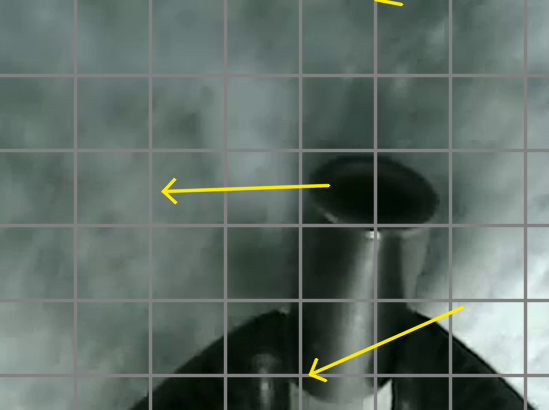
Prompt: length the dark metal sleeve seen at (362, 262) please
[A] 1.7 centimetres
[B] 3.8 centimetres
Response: [B] 3.8 centimetres

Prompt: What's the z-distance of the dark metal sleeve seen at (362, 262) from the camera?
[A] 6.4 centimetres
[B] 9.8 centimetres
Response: [B] 9.8 centimetres

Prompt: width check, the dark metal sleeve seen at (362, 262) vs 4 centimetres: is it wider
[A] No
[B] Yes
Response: [A] No

